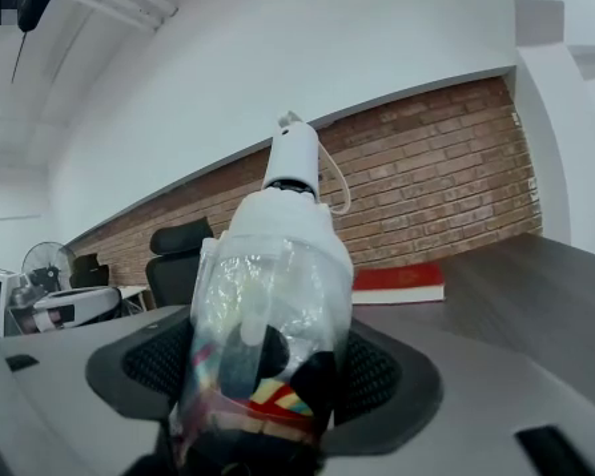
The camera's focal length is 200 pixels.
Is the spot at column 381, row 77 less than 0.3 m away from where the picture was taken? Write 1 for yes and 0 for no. 0
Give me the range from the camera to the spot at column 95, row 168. 1.318 m
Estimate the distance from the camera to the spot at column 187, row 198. 1.202 m
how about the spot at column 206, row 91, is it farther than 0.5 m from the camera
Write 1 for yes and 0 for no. 1
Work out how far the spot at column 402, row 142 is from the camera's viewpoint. 0.824 m
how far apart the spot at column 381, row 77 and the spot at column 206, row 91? 0.901 m
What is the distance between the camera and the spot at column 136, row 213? 1.399 m
